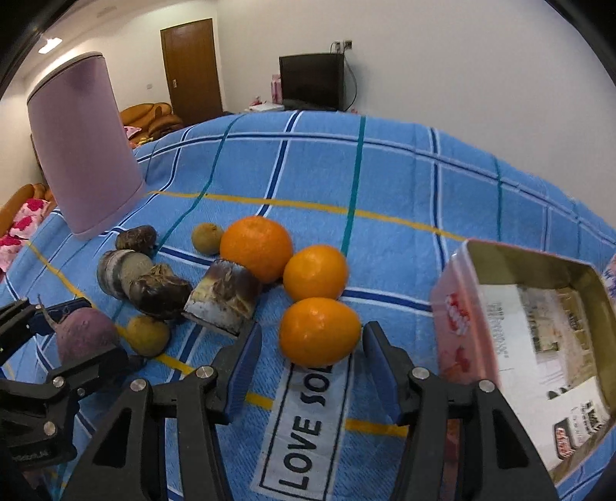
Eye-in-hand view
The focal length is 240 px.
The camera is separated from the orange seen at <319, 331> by 10.3 cm.
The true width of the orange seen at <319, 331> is 4.0 cm.
